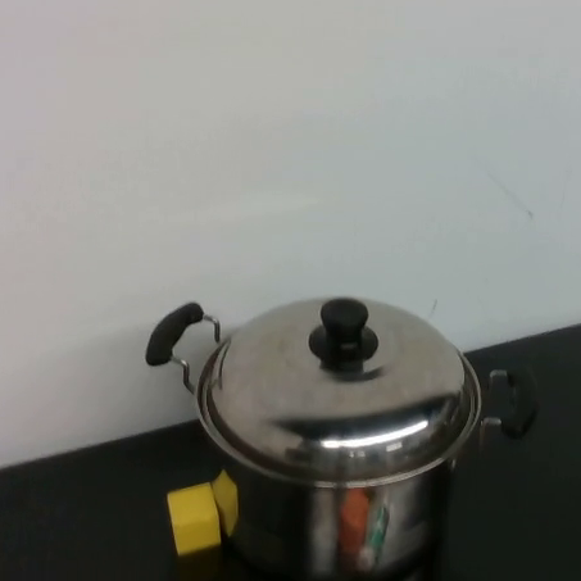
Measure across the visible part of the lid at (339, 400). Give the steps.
True span ≈ 12.9 cm
Edges: (339, 299), (339, 480)
Span in the image = 480 - 299 = 181 px
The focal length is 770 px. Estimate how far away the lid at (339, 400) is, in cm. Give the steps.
Distance = focal length * true span / span in the image = 770 * 12.9 / 181 = 54.9 cm
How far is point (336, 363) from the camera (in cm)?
55.1
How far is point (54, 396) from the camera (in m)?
0.701
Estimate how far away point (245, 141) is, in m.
0.655
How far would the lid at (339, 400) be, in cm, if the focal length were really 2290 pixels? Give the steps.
Distance = focal length * true span / span in the image = 2290 * 12.9 / 181 = 163.2 cm
